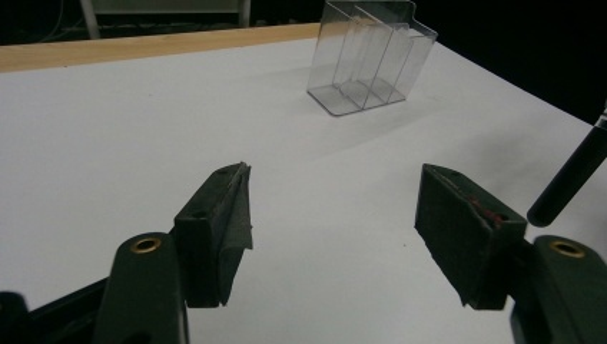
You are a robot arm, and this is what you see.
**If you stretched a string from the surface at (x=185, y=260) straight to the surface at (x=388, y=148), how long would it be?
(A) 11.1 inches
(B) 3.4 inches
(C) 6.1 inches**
A

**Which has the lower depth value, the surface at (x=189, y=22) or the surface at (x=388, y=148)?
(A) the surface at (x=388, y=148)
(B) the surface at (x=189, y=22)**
A

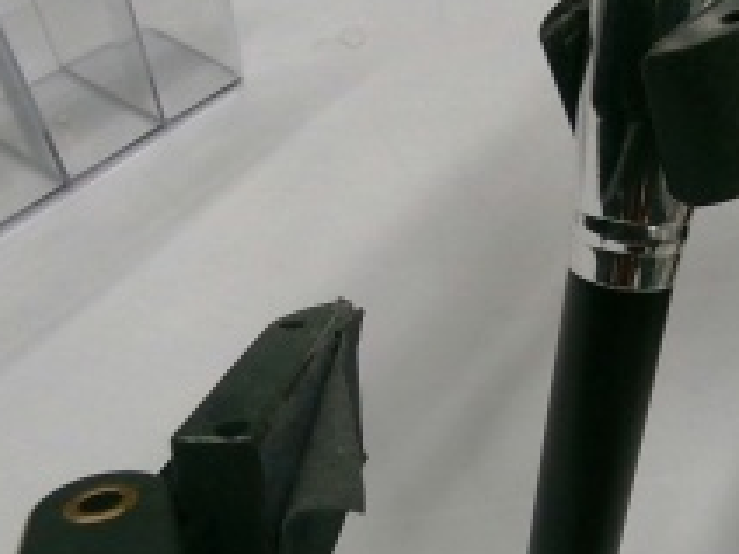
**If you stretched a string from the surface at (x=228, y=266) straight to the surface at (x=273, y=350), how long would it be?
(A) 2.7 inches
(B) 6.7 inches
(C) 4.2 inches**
B

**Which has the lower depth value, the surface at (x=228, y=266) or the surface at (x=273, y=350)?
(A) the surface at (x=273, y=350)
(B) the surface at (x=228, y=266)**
A

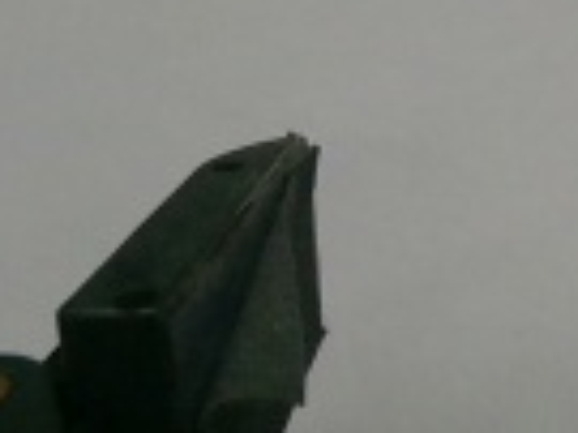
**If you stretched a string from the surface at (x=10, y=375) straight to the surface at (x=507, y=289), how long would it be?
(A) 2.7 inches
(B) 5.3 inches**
B

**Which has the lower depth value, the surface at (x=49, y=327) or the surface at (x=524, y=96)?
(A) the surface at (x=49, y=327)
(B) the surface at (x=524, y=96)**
A

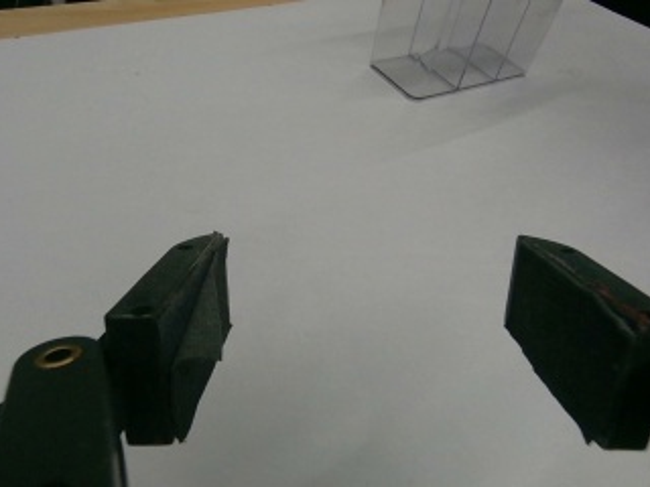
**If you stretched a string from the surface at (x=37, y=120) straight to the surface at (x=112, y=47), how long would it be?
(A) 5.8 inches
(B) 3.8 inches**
B

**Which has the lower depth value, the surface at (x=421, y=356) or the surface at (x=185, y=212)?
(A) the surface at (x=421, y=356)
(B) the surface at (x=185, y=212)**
A

